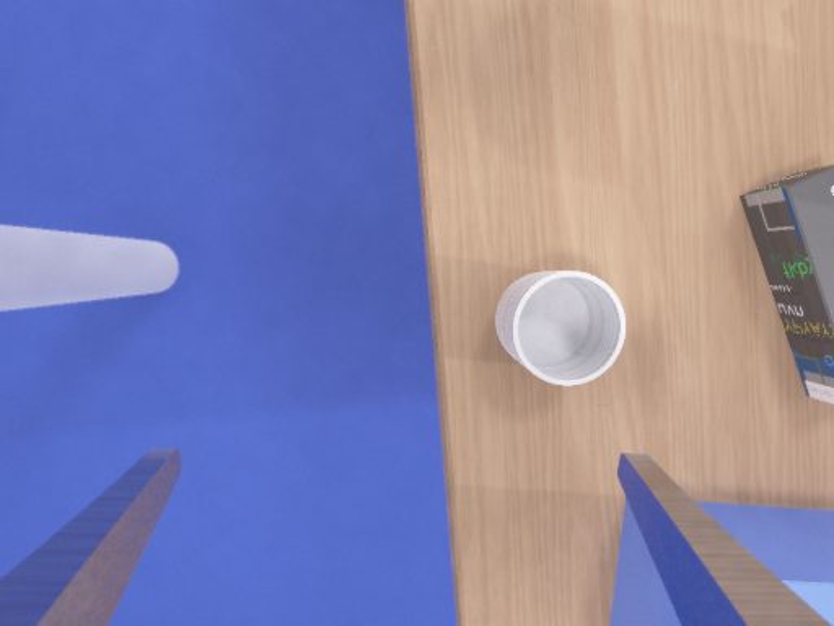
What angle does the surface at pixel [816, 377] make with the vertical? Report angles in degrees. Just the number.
0
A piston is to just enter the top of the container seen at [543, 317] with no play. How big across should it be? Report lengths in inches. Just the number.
1.6
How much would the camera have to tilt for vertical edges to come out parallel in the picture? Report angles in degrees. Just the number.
84
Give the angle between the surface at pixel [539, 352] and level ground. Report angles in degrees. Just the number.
1
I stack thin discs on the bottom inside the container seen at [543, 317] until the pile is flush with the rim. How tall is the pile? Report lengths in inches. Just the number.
1.2
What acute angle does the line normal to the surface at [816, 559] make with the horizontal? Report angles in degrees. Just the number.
0
